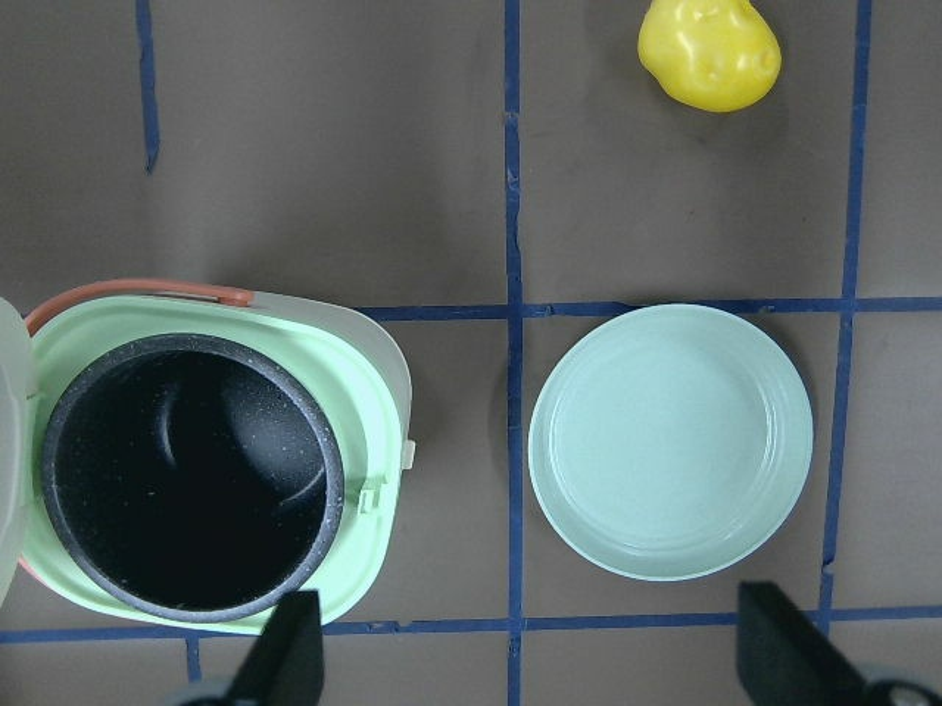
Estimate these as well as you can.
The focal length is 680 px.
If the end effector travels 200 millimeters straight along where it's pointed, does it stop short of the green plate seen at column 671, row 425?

Yes.

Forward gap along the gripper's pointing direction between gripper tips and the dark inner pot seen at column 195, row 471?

272 millimeters along the approach axis.

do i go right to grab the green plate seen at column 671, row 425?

Yes.

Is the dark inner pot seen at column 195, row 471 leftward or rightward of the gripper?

My answer: left.

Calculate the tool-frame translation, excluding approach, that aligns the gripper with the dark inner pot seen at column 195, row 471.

Shift 191 millimeters left and 42 millimeters down.

